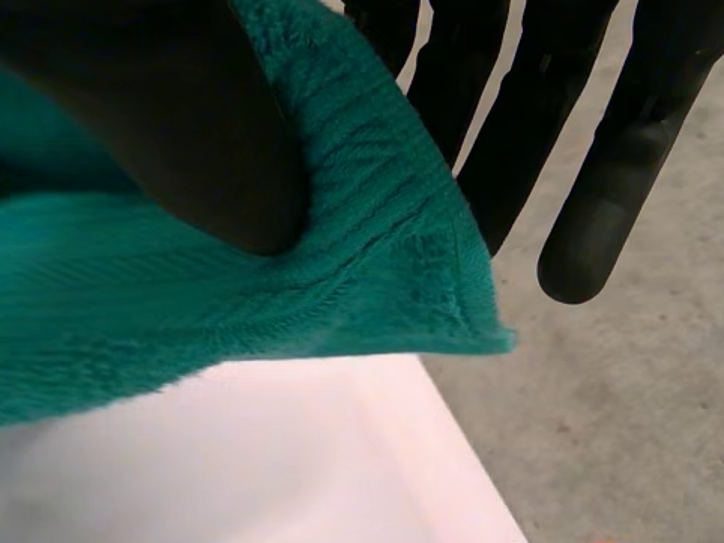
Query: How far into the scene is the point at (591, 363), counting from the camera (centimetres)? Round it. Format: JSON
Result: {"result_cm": 64}
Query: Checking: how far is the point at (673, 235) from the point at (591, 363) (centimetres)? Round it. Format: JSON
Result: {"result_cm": 16}
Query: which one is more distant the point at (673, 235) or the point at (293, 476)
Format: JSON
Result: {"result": "point at (673, 235)"}
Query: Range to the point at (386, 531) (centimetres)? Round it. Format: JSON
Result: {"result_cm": 48}
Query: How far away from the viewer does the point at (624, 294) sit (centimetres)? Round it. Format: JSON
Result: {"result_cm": 62}
